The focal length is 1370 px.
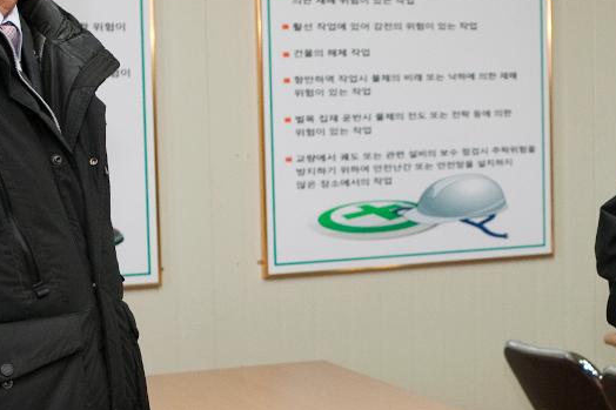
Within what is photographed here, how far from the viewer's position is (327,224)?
4.14m

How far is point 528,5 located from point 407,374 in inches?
48.6

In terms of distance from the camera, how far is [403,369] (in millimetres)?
4279

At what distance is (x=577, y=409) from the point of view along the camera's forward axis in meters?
3.49

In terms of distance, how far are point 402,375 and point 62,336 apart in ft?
8.89

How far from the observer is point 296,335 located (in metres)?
4.14

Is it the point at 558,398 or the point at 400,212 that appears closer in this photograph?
the point at 558,398

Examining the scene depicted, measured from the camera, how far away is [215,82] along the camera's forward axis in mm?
4005

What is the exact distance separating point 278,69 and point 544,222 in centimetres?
103

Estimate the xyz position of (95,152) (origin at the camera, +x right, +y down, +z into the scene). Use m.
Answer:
(-0.28, -0.07, 1.84)

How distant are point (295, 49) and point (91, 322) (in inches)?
96.4

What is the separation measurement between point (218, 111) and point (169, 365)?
0.75m

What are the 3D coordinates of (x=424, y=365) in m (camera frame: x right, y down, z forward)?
(0.37, 0.51, 4.31)

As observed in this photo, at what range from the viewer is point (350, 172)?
415cm

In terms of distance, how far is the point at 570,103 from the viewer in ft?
14.7

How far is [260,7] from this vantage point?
13.2 ft

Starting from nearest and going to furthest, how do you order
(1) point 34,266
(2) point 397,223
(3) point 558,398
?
(1) point 34,266
(3) point 558,398
(2) point 397,223

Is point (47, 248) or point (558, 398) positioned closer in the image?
point (47, 248)

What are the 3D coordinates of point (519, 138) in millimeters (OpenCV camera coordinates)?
(675, -214, 4357)

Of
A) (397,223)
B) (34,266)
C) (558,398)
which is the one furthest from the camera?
(397,223)

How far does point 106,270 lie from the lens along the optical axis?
1.76 metres

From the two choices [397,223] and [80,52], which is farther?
[397,223]

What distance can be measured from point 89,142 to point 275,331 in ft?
7.67
